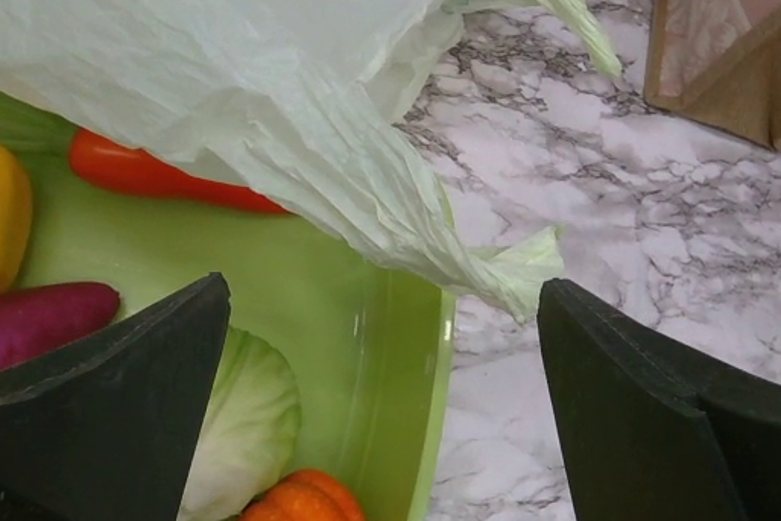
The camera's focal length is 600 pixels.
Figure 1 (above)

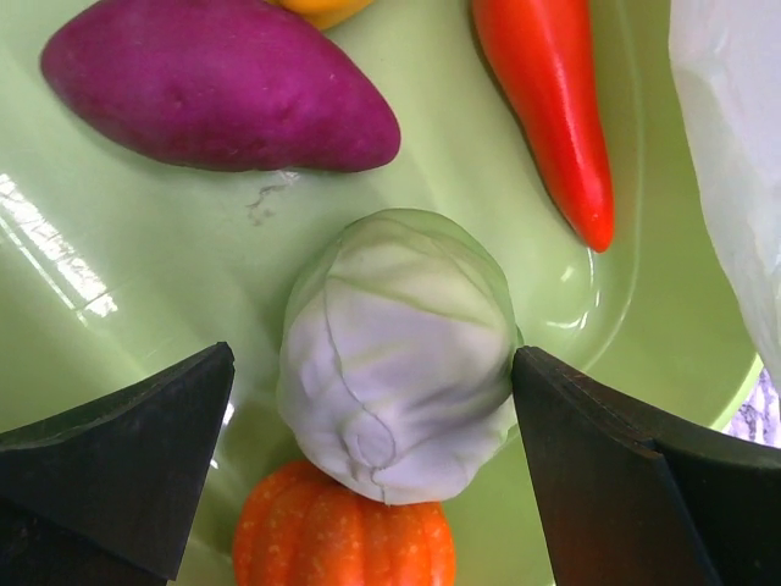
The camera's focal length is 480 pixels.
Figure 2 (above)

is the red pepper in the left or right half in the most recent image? Right.
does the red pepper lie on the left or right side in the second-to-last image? Left.
